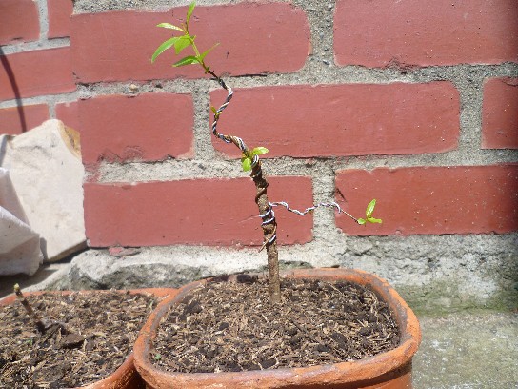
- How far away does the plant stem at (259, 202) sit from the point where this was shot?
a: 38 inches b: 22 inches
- b
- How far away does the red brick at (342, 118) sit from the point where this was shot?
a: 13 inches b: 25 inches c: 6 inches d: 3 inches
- b
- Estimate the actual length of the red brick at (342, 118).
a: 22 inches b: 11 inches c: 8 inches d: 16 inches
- c
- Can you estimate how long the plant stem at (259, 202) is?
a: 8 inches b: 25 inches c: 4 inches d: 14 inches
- a
